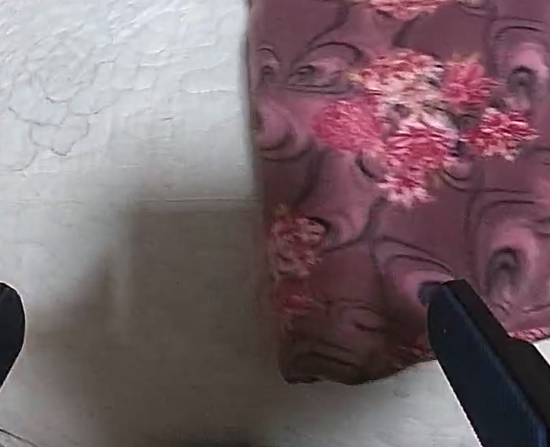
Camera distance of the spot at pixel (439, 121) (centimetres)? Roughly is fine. That's 17 cm.
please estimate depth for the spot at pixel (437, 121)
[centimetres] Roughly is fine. Maybe 17 cm.
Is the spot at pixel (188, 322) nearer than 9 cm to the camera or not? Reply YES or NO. NO.
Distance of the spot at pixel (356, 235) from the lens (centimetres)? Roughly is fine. Looks like 16 cm.
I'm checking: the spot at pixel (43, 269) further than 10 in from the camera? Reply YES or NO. NO.
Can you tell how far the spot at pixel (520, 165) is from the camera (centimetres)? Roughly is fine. About 16 cm from the camera.
